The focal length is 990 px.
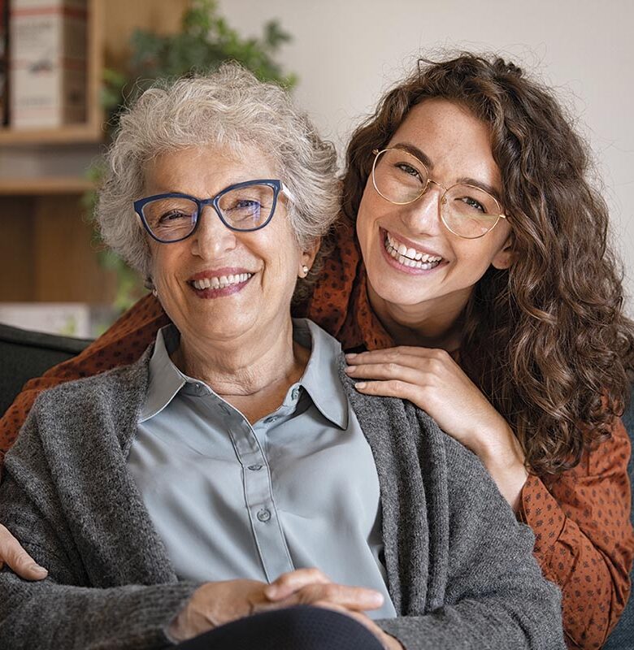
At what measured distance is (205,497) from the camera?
152cm

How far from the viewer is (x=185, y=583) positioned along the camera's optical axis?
4.27 feet

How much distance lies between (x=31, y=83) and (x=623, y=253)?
220 cm

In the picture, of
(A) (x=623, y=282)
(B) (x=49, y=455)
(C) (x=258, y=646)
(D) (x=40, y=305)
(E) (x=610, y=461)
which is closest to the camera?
(C) (x=258, y=646)

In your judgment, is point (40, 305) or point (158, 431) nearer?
point (158, 431)

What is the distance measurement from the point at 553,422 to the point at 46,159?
114 inches

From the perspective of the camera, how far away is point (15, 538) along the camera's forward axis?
4.91 feet

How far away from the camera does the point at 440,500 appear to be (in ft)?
5.07

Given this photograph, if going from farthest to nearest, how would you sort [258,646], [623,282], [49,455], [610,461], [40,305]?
[40,305] → [623,282] → [610,461] → [49,455] → [258,646]

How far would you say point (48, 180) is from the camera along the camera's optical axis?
12.3 ft

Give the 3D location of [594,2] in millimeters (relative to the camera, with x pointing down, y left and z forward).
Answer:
(-1020, -876, 3117)

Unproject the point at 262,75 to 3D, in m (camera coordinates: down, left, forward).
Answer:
(-0.83, 0.18, 3.27)

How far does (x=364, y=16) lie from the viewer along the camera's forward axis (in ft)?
11.4

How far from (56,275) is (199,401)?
267cm

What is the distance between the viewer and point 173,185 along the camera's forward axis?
1590mm

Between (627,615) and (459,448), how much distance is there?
526mm

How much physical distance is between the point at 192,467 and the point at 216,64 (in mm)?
2206

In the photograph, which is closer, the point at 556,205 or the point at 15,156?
the point at 556,205

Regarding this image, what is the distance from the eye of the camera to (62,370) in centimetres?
191

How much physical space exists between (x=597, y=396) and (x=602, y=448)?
0.35ft

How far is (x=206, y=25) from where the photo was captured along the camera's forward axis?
3547mm

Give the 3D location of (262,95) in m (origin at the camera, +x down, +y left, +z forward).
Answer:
(-0.39, 0.09, 1.68)
